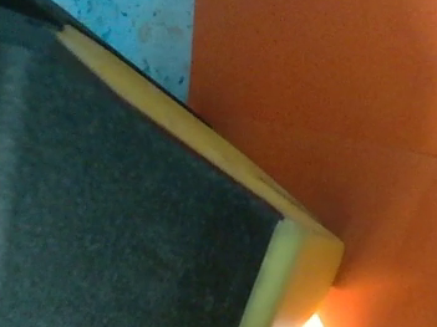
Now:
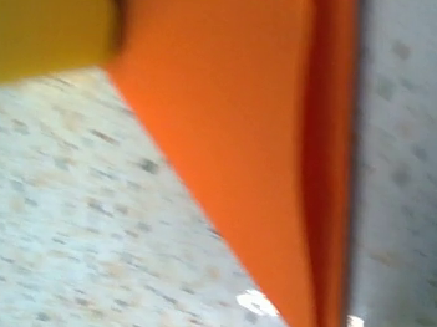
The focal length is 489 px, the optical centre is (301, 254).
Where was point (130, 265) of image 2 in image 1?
out of view
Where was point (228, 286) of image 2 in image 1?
out of view
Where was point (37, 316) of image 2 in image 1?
out of view
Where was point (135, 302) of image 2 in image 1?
out of view
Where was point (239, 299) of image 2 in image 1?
out of view
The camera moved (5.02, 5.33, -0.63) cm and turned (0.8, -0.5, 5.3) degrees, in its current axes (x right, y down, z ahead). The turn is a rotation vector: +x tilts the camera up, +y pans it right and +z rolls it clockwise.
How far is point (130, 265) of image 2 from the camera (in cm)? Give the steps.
In image 1: out of view, so can't triangulate
Depth ≈ 13.2 cm
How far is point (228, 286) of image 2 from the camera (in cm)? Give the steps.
In image 1: out of view, so can't triangulate
Depth ≈ 12.0 cm
